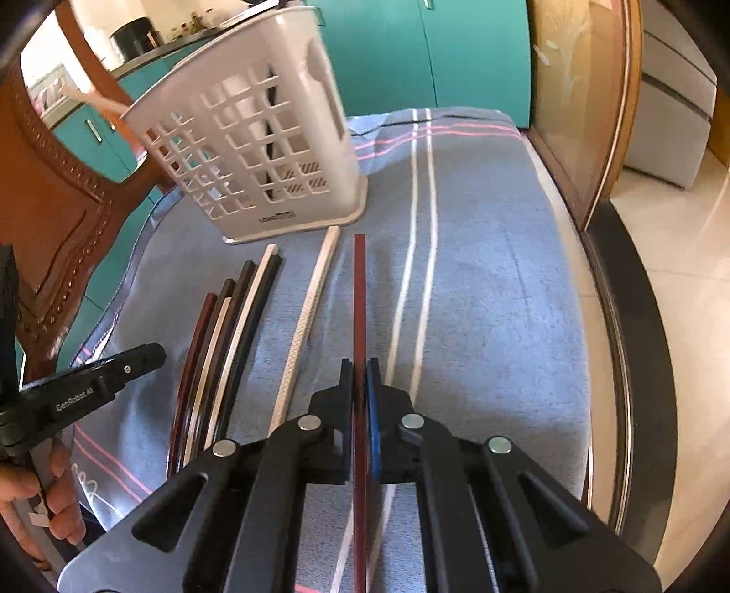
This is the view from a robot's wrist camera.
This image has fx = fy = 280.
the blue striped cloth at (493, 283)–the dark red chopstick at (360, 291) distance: 3 inches
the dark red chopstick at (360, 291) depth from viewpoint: 6 inches
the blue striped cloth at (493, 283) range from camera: 5 inches
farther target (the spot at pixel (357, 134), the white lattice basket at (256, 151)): the spot at pixel (357, 134)
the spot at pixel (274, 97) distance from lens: 5 inches
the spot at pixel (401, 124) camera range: 9 inches
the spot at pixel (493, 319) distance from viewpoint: 5 inches
